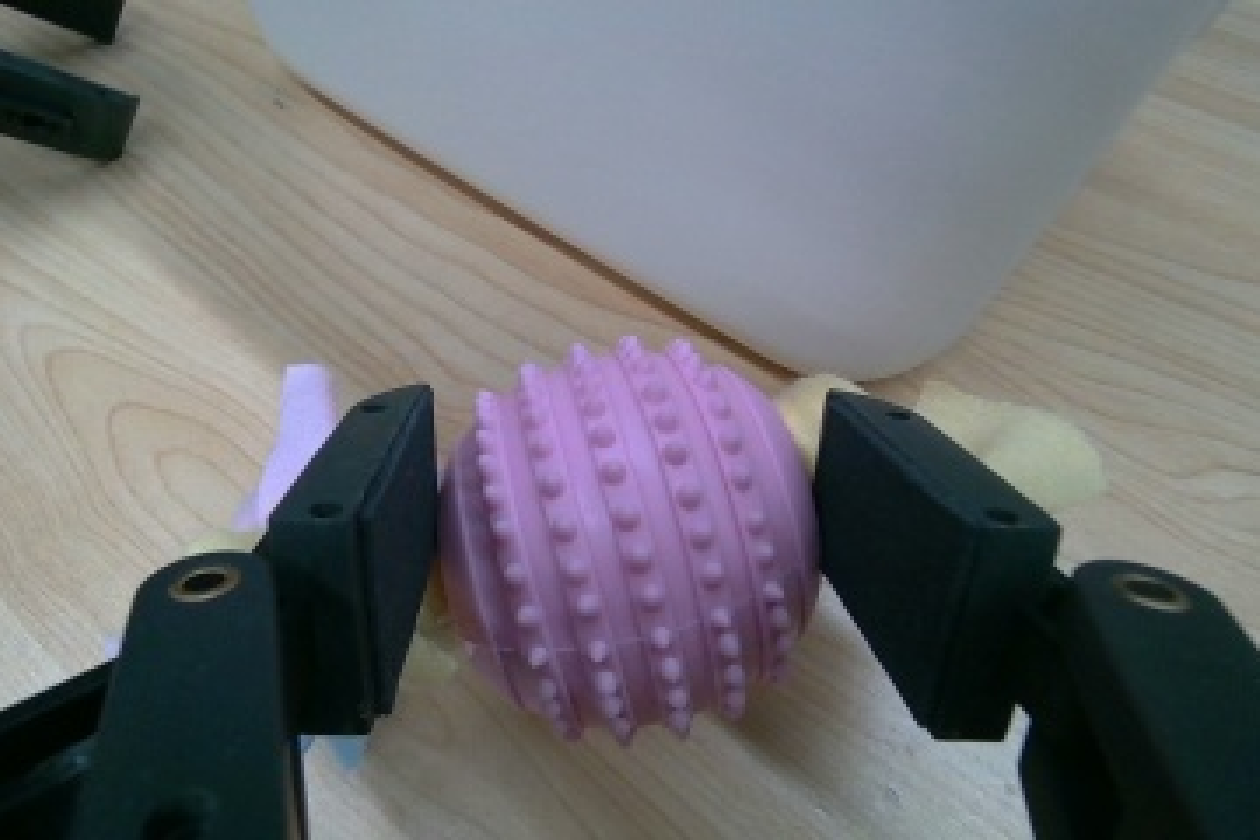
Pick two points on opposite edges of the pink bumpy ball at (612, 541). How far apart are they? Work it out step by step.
True span ≈ 4.8 cm
Opposite edges: (442, 563), (813, 517)
Span in pixels = √((813 - 442)² + (563 - 517)²) = 374 px
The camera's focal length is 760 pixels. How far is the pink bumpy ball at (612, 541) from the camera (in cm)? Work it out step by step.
Depth = focal length × true span / span in pixels = 760 × 4.8 / 374 = 9.8 cm
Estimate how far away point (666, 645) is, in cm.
8.9
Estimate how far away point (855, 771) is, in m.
0.15
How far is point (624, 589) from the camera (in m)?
0.09
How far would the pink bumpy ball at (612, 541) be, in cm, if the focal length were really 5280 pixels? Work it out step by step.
Depth = focal length × true span / span in pixels = 5280 × 4.8 / 374 = 67.8 cm
